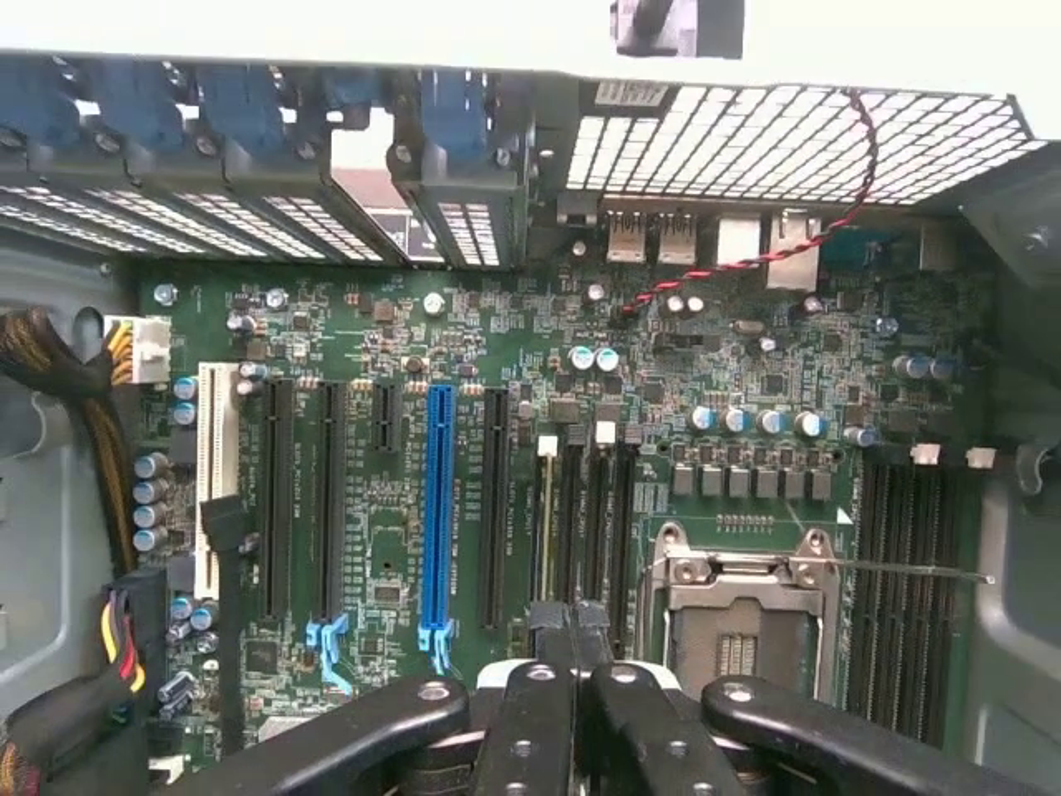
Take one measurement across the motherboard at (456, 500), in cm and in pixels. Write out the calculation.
Actual size ≈ 30.3 cm
Opposite edges: (143, 511), (950, 485)
Size in the image = √((950 − 143)² + (511 − 485)²) = 807 px
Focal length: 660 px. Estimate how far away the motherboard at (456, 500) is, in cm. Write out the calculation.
Distance = focal length × actual size / size in the image = 660 × 30.3 / 807 = 24.8 cm
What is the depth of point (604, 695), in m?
0.101
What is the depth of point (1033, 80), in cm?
9.5
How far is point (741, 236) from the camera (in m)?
0.216
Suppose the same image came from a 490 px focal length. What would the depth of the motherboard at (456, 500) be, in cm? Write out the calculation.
Distance = focal length × actual size / size in the image = 490 × 30.3 / 807 = 18.4 cm
